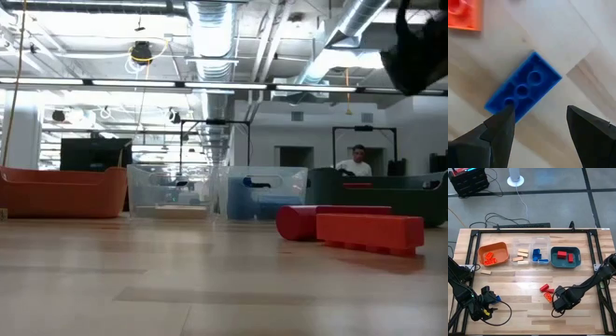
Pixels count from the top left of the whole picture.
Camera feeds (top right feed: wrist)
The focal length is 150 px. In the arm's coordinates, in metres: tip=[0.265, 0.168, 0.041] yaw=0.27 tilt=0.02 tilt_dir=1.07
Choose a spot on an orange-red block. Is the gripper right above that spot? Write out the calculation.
Orange-red block: at (455, 13)
Spot straight below the gripper: (540, 96)
Gap right in the picture ≈ -0.062 m
Gap up in the picture ≈ 0.066 m
Picture right, in the arm's axes = (cos(yaw), sin(yaw)) = (cos(0.27), sin(0.27)) = (0.964, 0.267)
Picture up, in the arm's axes = (-sin(yaw), cos(yaw)) = (-0.267, 0.964)
Move = gap right × picture right + gap up × picture up = -0.062 × (0.964, 0.267) + 0.066 × (-0.267, 0.964) = (-0.077, 0.047) m
Goal = tip + move = (0.265, 0.168) + (-0.077, 0.047) = (0.188, 0.215) m
Length of the move = √((-0.077)² + 0.047²) = 0.090 m
Lined up (within 0.02 m)? 0.090 ≥ 0.02, so no
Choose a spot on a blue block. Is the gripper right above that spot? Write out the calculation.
Blue block: at (524, 88)
Spot straight below the gripper: (540, 96)
Gap right in the picture ≈ -0.014 m
Gap up in the picture ≈ 0.007 m
Picture right, in the arm's axes = (cos(yaw), sin(yaw)) = (cos(0.27), sin(0.27)) = (0.964, 0.267)
Picture up, in the arm's axes = (-sin(yaw), cos(yaw)) = (-0.267, 0.964)
Move = gap right × picture right + gap up × picture up = -0.014 × (0.964, 0.267) + 0.007 × (-0.267, 0.964) = (-0.015, 0.003) m
Goal = tip + move = (0.265, 0.168) + (-0.015, 0.003) = (0.250, 0.171) m
Length of the move = √((-0.015)² + 0.003²) = 0.015 m
Lined up (within 0.02 m)? 0.015 < 0.02, so yes
